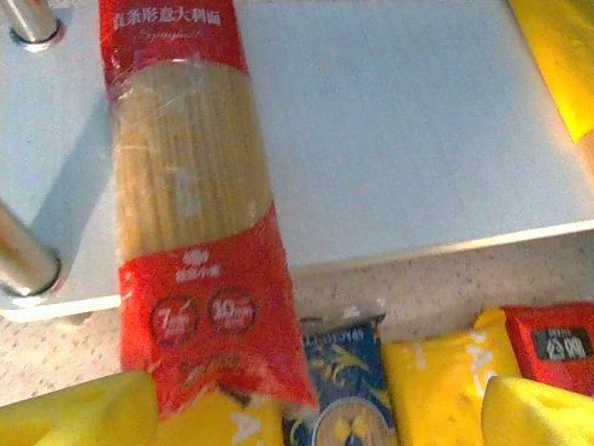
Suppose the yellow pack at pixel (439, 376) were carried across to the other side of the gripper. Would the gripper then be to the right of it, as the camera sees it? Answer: Yes
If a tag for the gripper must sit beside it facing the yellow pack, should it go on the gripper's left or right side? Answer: Right
